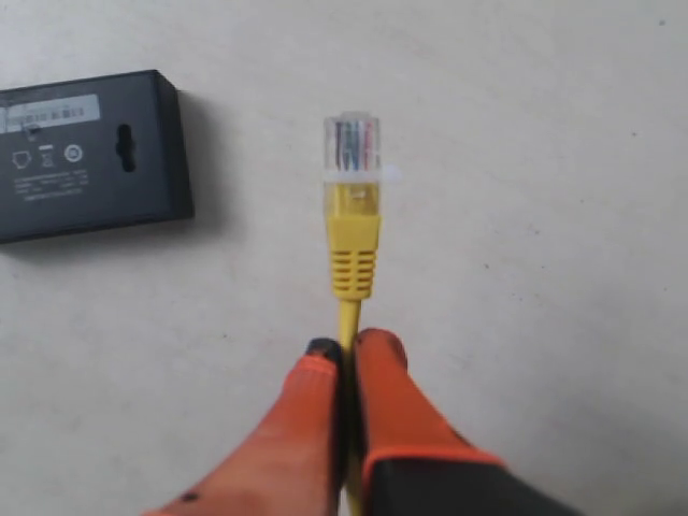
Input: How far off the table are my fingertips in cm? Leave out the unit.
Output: 9.1
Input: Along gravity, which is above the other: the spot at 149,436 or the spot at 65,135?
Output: spot at 65,135
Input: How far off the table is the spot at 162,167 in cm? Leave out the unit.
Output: 2.4
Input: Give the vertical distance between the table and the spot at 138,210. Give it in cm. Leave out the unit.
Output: 2.3
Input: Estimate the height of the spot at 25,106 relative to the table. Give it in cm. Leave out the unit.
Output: 2.4
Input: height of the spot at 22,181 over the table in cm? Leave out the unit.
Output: 2.4
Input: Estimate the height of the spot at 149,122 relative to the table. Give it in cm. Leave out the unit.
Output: 2.4
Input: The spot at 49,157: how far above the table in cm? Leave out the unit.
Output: 2.4
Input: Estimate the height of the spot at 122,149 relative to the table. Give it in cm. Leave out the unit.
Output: 2.4
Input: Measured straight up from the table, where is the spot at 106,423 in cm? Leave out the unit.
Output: 0.0
